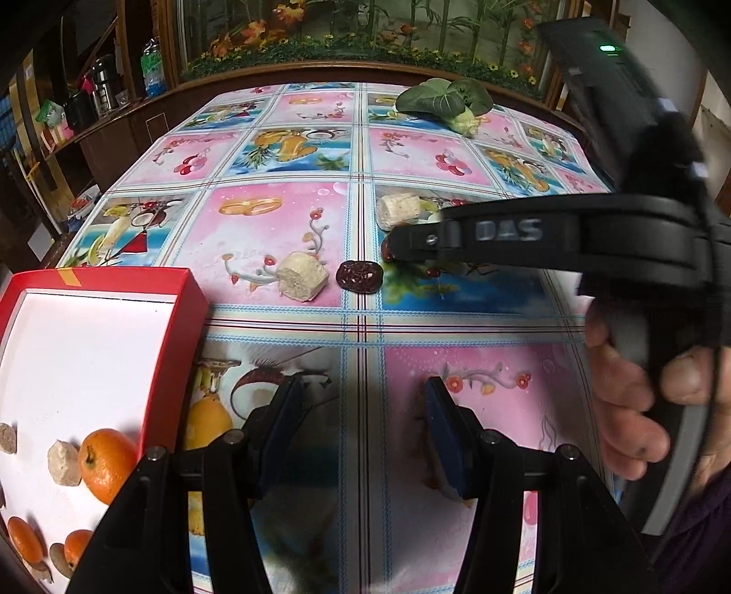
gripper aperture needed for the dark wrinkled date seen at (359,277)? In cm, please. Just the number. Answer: 1.8
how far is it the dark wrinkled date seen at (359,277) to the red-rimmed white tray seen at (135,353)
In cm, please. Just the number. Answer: 13.4
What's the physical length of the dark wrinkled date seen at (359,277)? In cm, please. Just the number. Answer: 2.6
